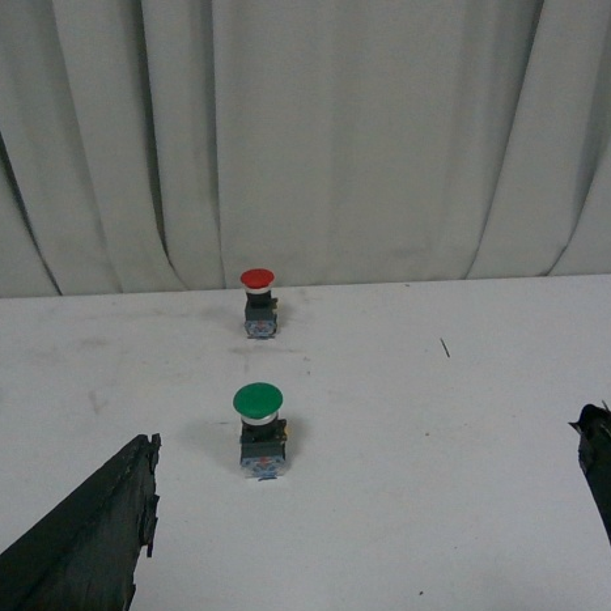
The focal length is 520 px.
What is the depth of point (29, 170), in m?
0.590
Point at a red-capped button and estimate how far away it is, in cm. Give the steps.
Position in the image: (257, 278)
Edges: (241, 279), (274, 279)
Apparent span = 274 − 241 = 33 px
Real span ≈ 3.6 cm
Depth = focal length × real span ÷ apparent span = 520 × 3.6 ÷ 33 = 56.7 cm
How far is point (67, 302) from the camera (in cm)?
69.3
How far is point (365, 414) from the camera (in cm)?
49.2
